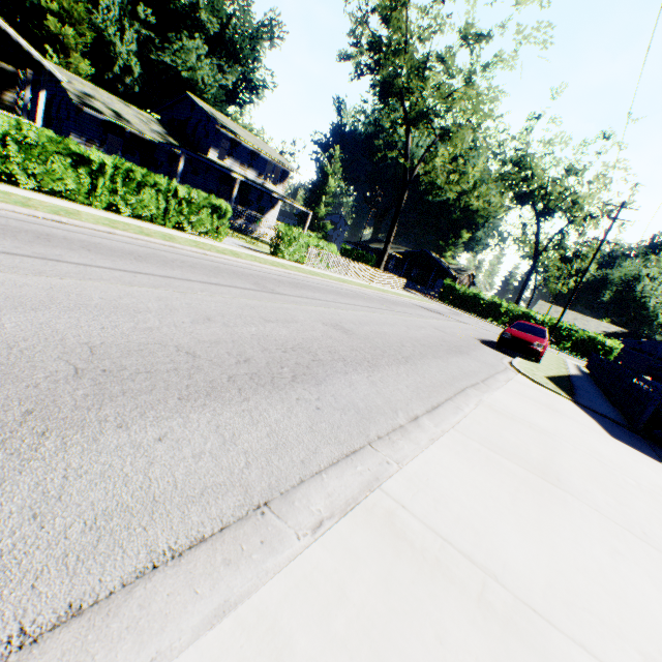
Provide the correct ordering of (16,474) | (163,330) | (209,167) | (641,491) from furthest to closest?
(209,167) → (641,491) → (163,330) → (16,474)

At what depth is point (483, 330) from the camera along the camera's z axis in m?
23.8

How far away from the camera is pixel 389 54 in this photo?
2461cm

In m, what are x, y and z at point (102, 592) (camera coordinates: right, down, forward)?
(-0.93, 1.07, 1.36)

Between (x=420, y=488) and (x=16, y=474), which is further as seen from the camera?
(x=420, y=488)

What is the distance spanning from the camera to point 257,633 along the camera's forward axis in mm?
1406

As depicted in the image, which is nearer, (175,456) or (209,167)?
(175,456)

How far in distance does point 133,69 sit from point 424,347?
48529 millimetres

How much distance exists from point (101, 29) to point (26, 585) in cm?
5223

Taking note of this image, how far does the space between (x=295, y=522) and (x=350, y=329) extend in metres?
6.03

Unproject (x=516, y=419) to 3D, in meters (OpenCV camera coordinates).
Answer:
(3.16, 1.50, 5.62)

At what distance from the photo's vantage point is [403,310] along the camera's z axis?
54.5 ft

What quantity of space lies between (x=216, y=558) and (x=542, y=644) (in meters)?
1.83

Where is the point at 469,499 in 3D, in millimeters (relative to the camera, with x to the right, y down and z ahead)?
(1212, 1475, 2904)

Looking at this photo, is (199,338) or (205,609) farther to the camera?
(199,338)

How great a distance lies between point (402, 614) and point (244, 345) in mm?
3392

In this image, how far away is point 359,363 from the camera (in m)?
5.56

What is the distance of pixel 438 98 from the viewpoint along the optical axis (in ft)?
73.0

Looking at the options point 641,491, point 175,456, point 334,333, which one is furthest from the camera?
point 334,333

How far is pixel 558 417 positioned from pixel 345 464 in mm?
6127

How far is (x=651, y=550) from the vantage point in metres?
3.17

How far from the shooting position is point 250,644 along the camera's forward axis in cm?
136

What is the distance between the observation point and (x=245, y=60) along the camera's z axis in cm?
4462
